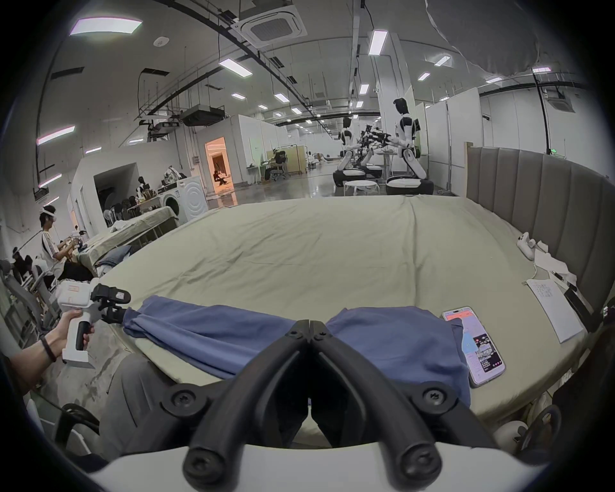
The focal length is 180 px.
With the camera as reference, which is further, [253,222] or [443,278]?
[253,222]

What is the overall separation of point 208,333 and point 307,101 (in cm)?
940.2

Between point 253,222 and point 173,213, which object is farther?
point 173,213

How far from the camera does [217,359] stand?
8.50 inches

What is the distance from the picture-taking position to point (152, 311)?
314 mm

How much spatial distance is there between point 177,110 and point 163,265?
8.400m

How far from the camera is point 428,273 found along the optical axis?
0.354 metres

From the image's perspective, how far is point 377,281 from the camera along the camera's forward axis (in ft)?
1.204

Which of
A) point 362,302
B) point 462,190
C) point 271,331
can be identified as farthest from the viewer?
point 462,190

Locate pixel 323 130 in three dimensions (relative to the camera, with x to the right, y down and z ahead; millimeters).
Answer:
(725, -5007, 6890)

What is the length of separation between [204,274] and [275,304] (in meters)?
0.267

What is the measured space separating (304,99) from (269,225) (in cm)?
875.6

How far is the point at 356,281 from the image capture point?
0.378 m

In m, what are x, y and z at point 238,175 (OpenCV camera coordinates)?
(-2.916, -3.003, 7.016)

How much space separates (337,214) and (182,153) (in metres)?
8.459

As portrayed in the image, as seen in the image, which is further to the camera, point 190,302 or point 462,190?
point 462,190

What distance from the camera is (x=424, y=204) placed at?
812mm

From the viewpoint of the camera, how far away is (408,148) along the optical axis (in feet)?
6.633

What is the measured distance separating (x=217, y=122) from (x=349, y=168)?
6.235 m

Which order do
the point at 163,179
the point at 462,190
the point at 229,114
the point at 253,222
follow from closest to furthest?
the point at 253,222 → the point at 462,190 → the point at 163,179 → the point at 229,114

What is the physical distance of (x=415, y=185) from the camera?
2126mm

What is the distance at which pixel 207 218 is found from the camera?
1108 mm

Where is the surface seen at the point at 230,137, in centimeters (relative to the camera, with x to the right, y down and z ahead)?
(-317.6, -448.0, 626.1)
